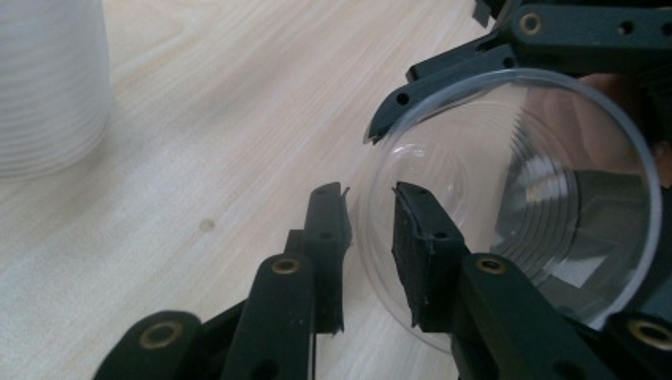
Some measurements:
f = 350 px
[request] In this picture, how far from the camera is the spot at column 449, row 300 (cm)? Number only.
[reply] 7.3
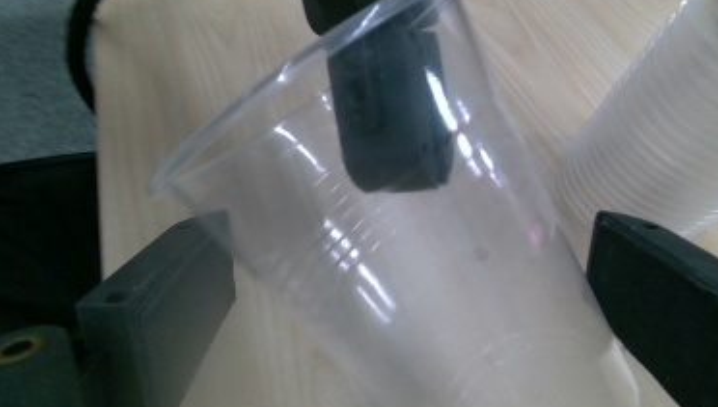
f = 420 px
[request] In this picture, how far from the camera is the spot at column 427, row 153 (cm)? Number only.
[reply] 10.1
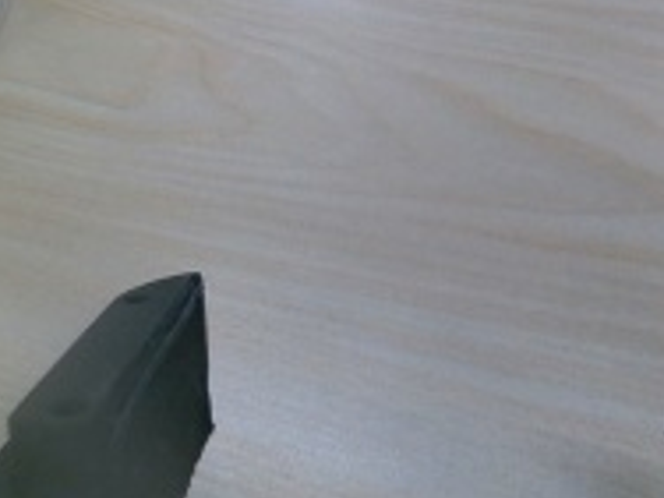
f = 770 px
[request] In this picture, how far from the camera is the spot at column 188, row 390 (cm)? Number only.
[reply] 9.3
